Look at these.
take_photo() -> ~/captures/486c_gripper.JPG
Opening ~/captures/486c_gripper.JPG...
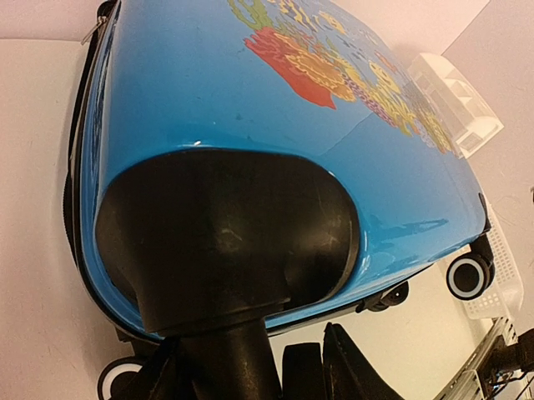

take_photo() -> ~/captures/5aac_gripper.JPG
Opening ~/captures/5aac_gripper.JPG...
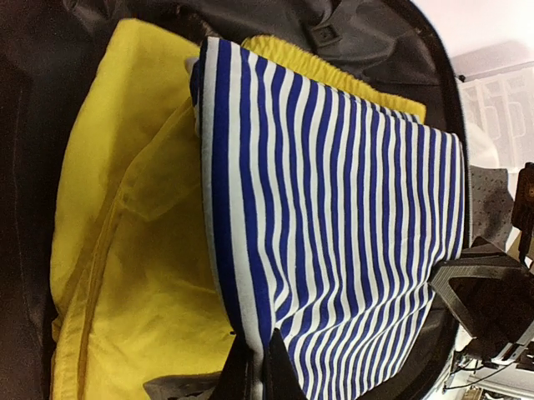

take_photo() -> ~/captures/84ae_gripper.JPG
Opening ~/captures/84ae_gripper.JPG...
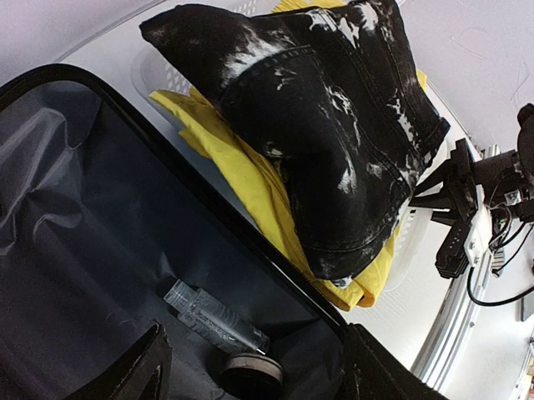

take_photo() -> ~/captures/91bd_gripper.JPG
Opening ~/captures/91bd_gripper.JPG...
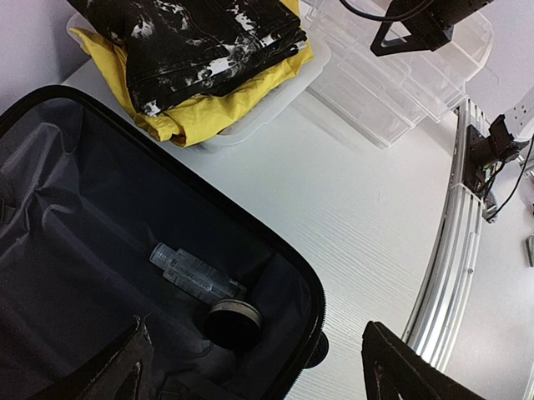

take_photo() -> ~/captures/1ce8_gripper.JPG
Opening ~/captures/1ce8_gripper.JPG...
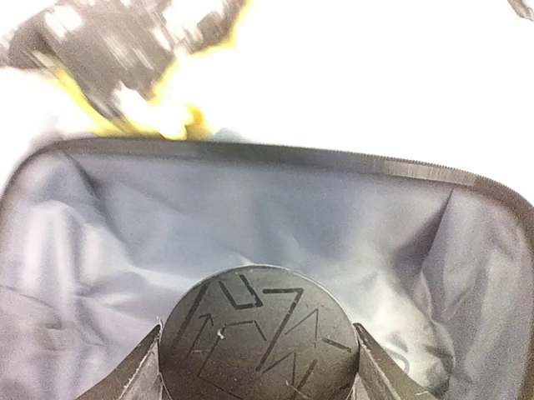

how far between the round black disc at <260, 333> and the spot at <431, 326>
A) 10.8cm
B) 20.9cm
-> B) 20.9cm
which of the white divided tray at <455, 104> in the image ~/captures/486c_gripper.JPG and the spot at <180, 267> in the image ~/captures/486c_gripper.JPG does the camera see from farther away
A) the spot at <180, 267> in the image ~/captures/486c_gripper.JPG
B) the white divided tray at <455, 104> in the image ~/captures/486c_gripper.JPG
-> B) the white divided tray at <455, 104> in the image ~/captures/486c_gripper.JPG
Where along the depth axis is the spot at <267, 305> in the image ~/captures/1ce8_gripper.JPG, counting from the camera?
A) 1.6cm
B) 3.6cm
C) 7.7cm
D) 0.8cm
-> C) 7.7cm
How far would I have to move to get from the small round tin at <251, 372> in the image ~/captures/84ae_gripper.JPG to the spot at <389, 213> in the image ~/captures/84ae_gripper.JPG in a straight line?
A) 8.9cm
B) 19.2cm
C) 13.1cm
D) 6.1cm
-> B) 19.2cm
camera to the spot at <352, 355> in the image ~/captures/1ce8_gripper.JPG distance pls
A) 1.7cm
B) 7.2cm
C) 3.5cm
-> B) 7.2cm
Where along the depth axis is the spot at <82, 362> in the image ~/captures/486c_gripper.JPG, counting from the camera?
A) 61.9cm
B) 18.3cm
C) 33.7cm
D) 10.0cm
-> B) 18.3cm
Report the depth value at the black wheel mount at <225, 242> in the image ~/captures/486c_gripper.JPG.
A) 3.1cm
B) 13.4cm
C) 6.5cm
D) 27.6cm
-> C) 6.5cm
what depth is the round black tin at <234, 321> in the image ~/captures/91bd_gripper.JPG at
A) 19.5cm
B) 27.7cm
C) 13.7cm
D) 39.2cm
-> B) 27.7cm
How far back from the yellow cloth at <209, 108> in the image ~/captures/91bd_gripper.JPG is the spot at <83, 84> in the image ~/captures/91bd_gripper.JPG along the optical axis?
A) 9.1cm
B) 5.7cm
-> A) 9.1cm
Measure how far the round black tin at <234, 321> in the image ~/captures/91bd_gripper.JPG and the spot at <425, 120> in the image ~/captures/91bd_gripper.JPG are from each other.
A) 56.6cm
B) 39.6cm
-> A) 56.6cm
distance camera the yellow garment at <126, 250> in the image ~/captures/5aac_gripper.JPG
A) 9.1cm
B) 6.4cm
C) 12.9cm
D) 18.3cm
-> C) 12.9cm
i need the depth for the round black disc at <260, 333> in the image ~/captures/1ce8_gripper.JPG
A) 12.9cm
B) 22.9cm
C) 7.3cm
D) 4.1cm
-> C) 7.3cm
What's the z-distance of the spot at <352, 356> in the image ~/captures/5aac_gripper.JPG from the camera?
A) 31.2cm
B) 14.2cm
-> B) 14.2cm
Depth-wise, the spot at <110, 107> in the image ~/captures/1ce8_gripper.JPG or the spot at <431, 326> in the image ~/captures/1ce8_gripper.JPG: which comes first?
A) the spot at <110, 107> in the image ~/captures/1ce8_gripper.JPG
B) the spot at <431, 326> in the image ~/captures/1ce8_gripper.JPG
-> A) the spot at <110, 107> in the image ~/captures/1ce8_gripper.JPG
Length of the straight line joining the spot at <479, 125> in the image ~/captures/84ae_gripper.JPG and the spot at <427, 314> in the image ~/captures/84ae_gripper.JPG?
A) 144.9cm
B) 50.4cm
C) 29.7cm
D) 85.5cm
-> B) 50.4cm
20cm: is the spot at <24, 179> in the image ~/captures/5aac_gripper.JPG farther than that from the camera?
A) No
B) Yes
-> A) No
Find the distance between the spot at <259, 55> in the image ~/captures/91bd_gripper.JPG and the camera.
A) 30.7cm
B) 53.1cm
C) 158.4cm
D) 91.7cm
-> A) 30.7cm
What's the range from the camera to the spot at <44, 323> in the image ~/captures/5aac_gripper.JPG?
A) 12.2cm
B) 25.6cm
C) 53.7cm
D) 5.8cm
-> A) 12.2cm
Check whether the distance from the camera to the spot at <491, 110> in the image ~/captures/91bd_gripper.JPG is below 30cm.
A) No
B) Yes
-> A) No
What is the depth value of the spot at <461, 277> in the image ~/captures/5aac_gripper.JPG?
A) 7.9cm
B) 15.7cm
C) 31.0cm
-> B) 15.7cm
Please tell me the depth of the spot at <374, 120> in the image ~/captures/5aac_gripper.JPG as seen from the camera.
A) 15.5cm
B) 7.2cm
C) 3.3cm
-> A) 15.5cm
